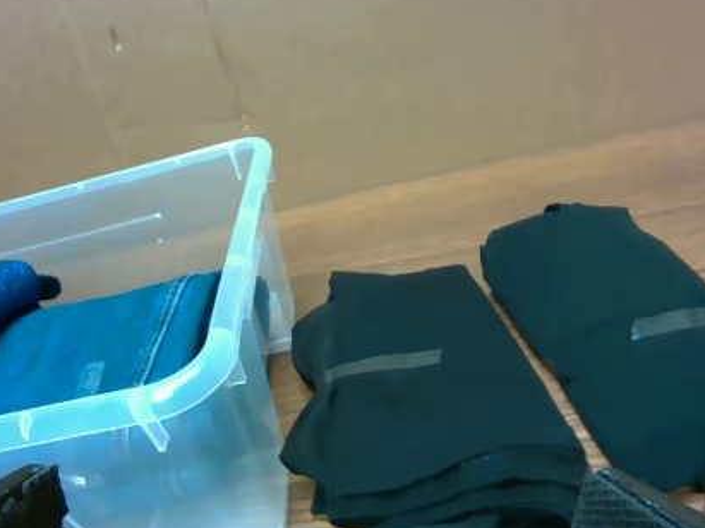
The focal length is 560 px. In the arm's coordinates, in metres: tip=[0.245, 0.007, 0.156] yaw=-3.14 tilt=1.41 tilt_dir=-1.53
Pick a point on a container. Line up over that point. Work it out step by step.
Container: pixel (162, 448)
Spot straight below the gripper: below the image
Error right in the image ≈ -0.076 m
Error up in the image ≈ 0.078 m
Image right, in the arm's axes = (cos(yaw), sin(yaw)) = (cos(-3.14), sin(-3.14)) = (-1.000, -0.002)
Image up, in the arm's axes = (-sin(yaw), cos(yaw)) = (0.002, -1.000)
Move = error right × image right + error up × image up = -0.076 × (-1.000, -0.002) + 0.078 × (0.002, -1.000) = (0.076, -0.078) m
New position = tip + move = (0.245, 0.007) + (0.076, -0.078) = (0.321, -0.071) m
Distance to move = √(0.076² + (-0.078)²) = 0.109 m
Already lined up (within 0.02 m)? 0.109 ≥ 0.02, so no
